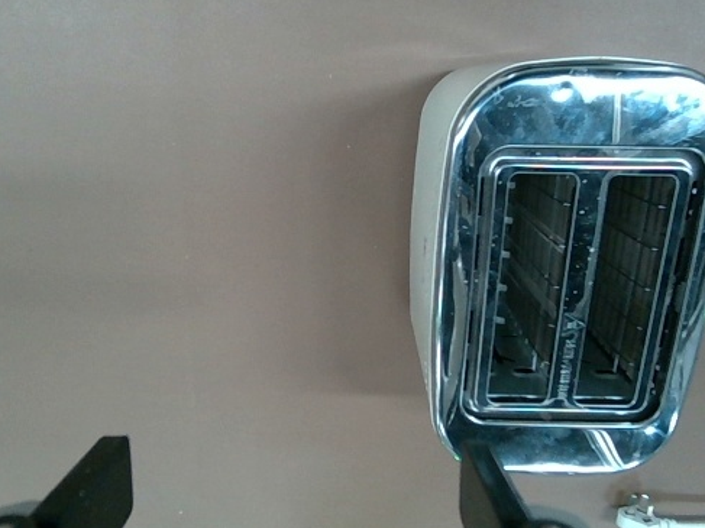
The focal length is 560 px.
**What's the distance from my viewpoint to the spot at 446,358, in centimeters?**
33.6 cm.

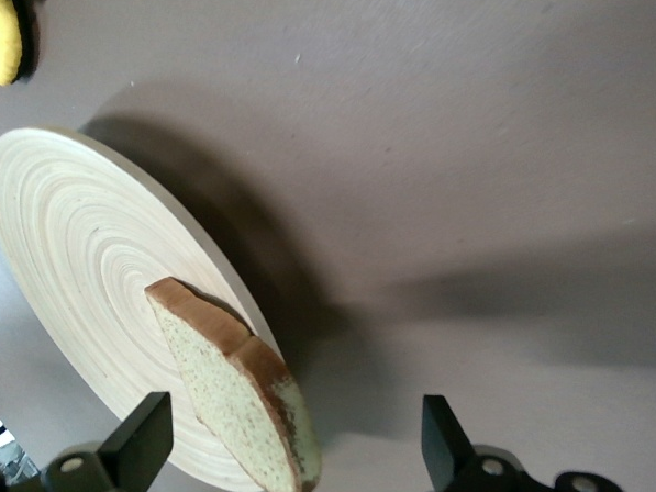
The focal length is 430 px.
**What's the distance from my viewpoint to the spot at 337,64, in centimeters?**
17.2 cm.

